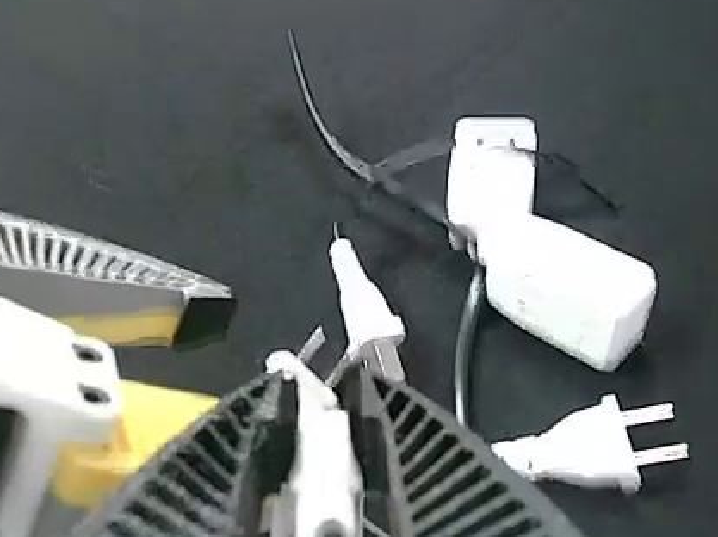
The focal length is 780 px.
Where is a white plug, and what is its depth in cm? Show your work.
Position in the image: (584, 451)
Endpoints: (576, 412), (608, 486)
Apparent span = sqrt((608 - 576)^2 + (486 - 412)^2) = 81 px
Actual span: about 2.2 cm
Depth = focal length * actual span / apparent span = 780 * 2.2 / 81 = 21.2 cm
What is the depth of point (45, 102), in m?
0.388
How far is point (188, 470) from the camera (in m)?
0.103
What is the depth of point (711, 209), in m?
0.280
